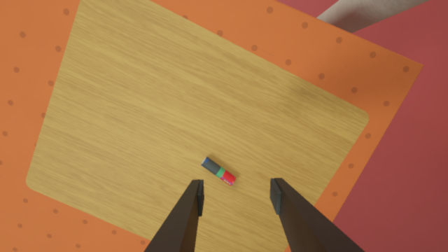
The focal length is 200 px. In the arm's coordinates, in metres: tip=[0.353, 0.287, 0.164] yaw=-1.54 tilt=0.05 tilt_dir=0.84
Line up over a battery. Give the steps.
Battery: pixel (218, 171)
Spot straight below the gripper: (233, 139)
Error right in the image: about -0.019 m
Error up in the image: about -0.039 m
Image right, in the arm's axes = (cos(yaw), sin(yaw)) = (cos(-1.54), sin(-1.54)) = (0.031, -1.000)
Image up, in the arm's axes = (-sin(yaw), cos(yaw)) = (1.000, 0.031)
Move = error right * image right + error up * image up = -0.019 * (0.031, -1.000) + (-0.039) * (1.000, 0.031) = (-0.040, 0.018) m
Target = tip + move = (0.353, 0.287) + (-0.040, 0.018) = (0.313, 0.305) m
Length of the move = sqrt((-0.040)^2 + 0.018^2) = 0.044 m
Lined up before the move (within 0.02 m)? 0.044 >= 0.02, so no
